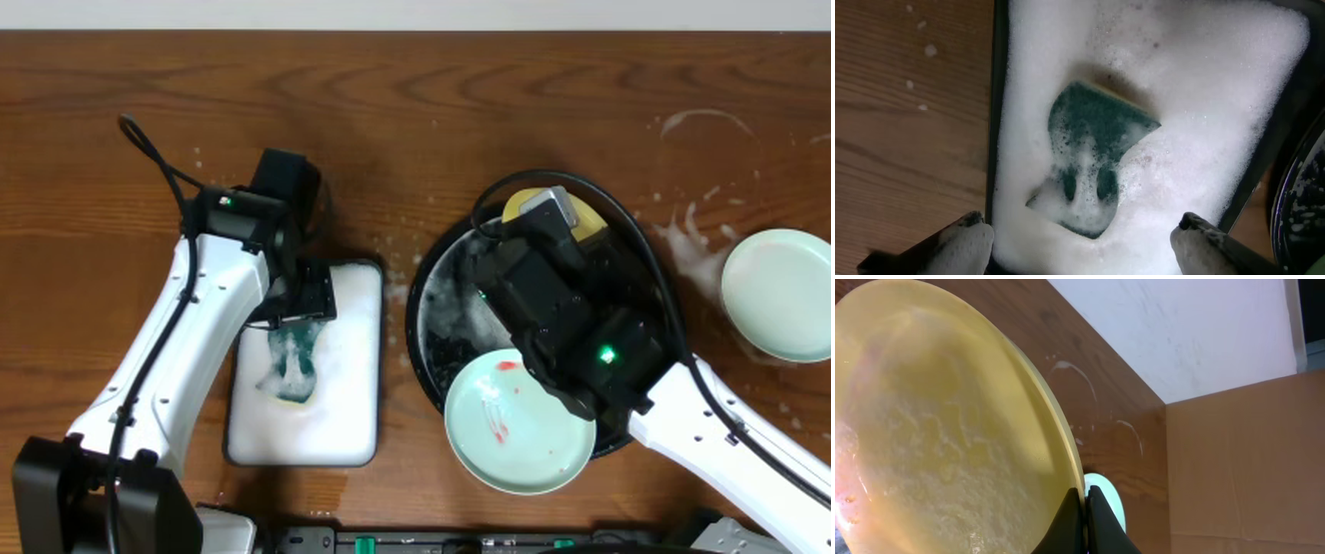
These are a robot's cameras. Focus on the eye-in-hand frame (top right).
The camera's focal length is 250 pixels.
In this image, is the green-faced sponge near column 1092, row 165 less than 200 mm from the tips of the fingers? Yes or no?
yes
